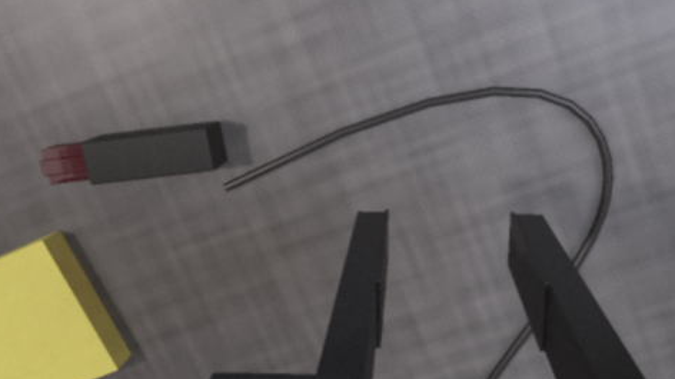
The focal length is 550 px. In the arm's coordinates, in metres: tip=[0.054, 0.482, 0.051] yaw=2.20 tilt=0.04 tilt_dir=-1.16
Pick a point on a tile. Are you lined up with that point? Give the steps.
Tile: pixel (26, 325)
Spot straight below the gripper: (444, 177)
Gap right in the image ≈ -0.142 m
Gap up in the image ≈ -0.054 m
Image right, in the arm's axes = (cos(yaw), sin(yaw)) = (cos(2.20), sin(2.20)) = (-0.589, 0.808)
Image up, in the arm's axes = (-sin(yaw), cos(yaw)) = (-0.808, -0.589)
Move = gap right × image right + gap up × image up = -0.142 × (-0.589, 0.808) + (-0.054) × (-0.808, -0.589) = (0.127, -0.083) m
New position = tip + move = (0.054, 0.482) + (0.127, -0.083) = (0.181, 0.399) m
Length of the move = √(0.127² + (-0.083)²) = 0.152 m
Lined up (within 0.02 m)? 0.152 ≥ 0.02, so no
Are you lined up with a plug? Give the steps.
Plug: pixel (138, 155)
Spot straight below the gripper: (444, 177)
Gap right in the image ≈ -0.095 m
Gap up in the image ≈ 0.009 m
Image right, in the arm's axes = (cos(yaw), sin(yaw)) = (cos(2.20), sin(2.20)) = (-0.589, 0.808)
Image up, in the arm's axes = (-sin(yaw), cos(yaw)) = (-0.808, -0.589)
Move = gap right × image right + gap up × image up = -0.095 × (-0.589, 0.808) + 0.009 × (-0.808, -0.589) = (0.049, -0.082) m
New position = tip + move = (0.054, 0.482) + (0.049, -0.082) = (0.103, 0.400) m
Length of the move = √(0.049² + (-0.082)²) = 0.096 m
Lined up (within 0.02 m)? 0.096 ≥ 0.02, so no
